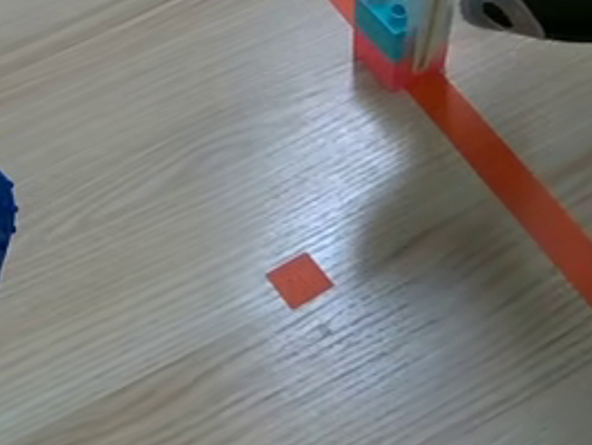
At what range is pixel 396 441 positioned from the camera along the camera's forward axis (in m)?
0.322

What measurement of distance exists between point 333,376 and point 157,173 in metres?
0.122

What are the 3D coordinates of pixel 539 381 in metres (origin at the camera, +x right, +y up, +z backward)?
(0.090, -0.058, -0.332)

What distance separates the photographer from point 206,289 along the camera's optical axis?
1.174 ft

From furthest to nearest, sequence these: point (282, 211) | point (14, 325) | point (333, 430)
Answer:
point (282, 211), point (14, 325), point (333, 430)

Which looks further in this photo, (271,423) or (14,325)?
(14,325)

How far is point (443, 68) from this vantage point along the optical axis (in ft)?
1.358

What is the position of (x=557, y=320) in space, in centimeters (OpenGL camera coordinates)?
(10.1, -3.8, -34.5)

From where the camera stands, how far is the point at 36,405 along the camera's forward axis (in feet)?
1.098

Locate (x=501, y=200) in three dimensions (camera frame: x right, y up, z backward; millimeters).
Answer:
(87, 10, -374)

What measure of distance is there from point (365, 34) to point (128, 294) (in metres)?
0.158

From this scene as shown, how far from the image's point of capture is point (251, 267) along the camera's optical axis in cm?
36.3

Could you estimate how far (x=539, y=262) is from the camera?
1.174 ft

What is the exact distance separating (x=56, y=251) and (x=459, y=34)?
0.216 metres

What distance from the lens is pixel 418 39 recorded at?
380 millimetres

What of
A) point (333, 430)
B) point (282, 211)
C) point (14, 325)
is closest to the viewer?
point (333, 430)

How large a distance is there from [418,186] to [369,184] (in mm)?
21

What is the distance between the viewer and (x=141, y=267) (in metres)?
0.365

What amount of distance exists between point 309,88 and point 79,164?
4.41 inches

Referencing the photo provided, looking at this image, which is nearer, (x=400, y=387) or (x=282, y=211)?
(x=400, y=387)

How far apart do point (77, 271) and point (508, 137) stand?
196 mm

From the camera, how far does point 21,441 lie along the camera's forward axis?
32.8 centimetres
